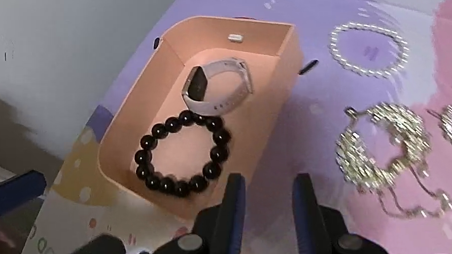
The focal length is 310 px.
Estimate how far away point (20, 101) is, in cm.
63.2
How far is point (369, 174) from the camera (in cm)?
22.0
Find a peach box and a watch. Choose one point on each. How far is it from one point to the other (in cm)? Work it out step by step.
Peach box: at (195, 42), depth ≈ 32.2 cm
Watch: at (195, 87), depth ≈ 28.1 cm
Offset across the image ≈ 5.2 cm
Depth offset = 32.2 - 28.1 = 4.1 cm
Distance = sqrt(offset across the image^2 + depth offset^2) = sqrt(5.2^2 + 4.1^2) = 6.6 cm
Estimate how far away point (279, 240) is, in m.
0.212
